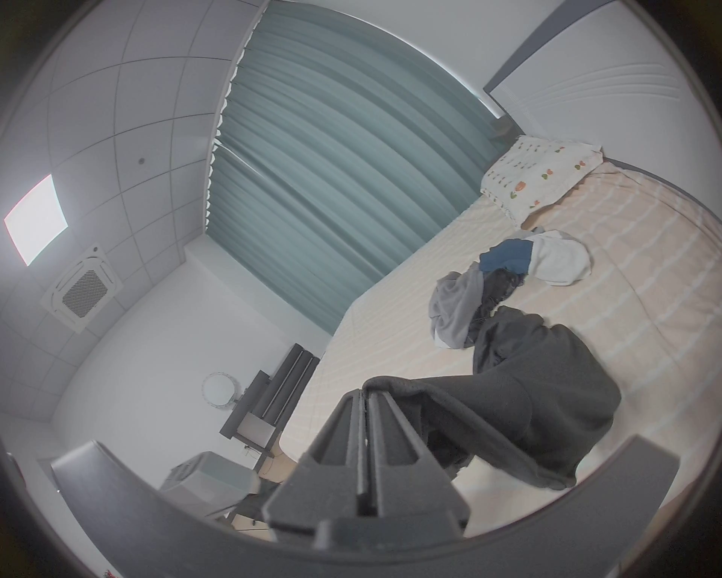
(1) what is distance of pixel column 288, row 233 to the camera
No need to be exact. Don't use digits.
Solution: Two hundred sixteen centimetres.
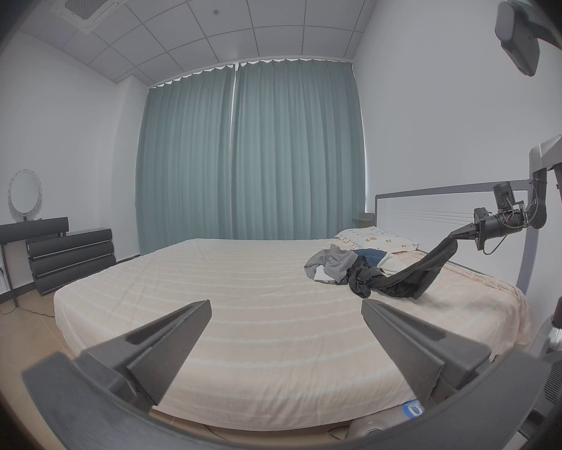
(2) what is distance of pixel column 181, row 256 to the camera
No need to be exact. Don't use digits.
Solution: One hundred three centimetres.
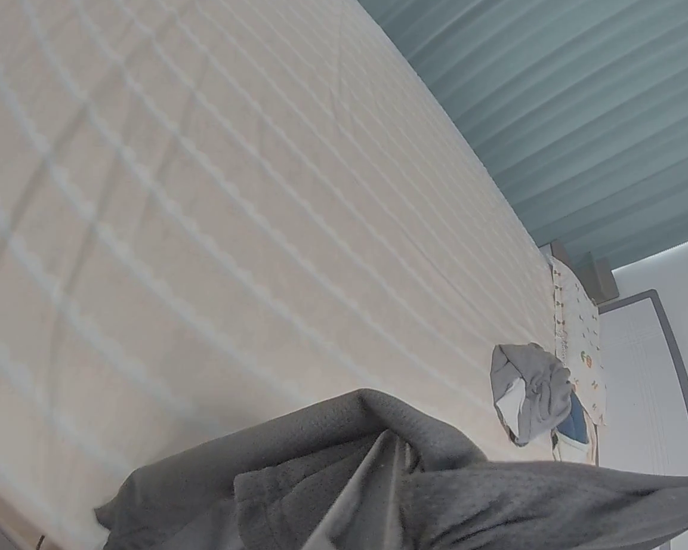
(3) what is distance of pixel column 549, row 294 to the camera
No need to be exact. Don't use digits.
Solution: One hundred eleven centimetres.
